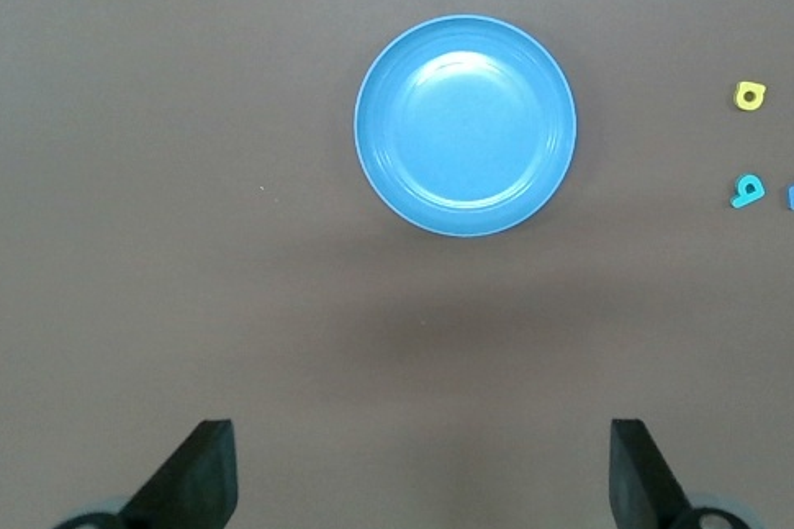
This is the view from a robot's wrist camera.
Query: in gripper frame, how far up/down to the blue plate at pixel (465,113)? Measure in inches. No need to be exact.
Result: Up by 4 inches
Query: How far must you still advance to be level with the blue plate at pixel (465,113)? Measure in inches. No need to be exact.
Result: Roughly 17 inches
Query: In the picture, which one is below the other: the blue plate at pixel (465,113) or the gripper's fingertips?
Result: The gripper's fingertips
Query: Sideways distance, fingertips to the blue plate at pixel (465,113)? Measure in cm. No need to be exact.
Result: Right by 1 centimetre
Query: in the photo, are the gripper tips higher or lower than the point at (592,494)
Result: Higher
